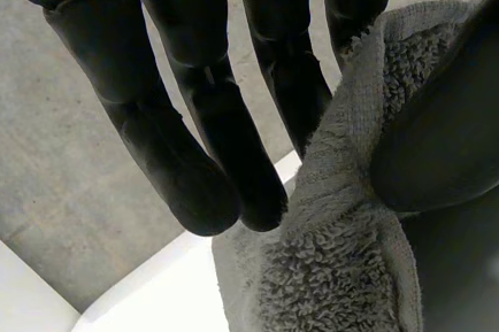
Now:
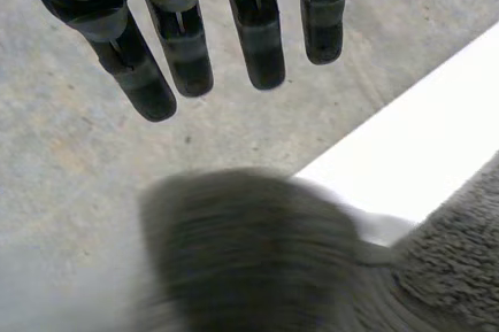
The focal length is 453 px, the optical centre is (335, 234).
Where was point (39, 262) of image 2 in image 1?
[128, 196]
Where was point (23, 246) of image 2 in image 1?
[117, 184]
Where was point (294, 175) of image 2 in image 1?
hidden
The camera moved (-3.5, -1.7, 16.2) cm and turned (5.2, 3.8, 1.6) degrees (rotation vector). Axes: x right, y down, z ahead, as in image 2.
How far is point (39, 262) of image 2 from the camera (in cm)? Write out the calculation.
Match in image 1: (128, 196)
Lens distortion: small
With the camera's turn undone = (128, 196) rotated by (-5.2, -3.8, -1.6) degrees = (91, 243)
Parallax in x = 91 - 39 = 52 px
Pixels from centre = 91 - 335 = -244 px
Depth = (focal length × move right - pixels from centre × move ahead) / parallax = (453 × (-3.5) - (-244) × 16.2) / 52 = (-1585.5 - (-3952.8)) / 52 = 2367.3 / 52 = 45.5 cm
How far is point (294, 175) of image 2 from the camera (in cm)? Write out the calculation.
Match in image 1: hidden, so can't triangulate
Depth ≈ 51.7 cm
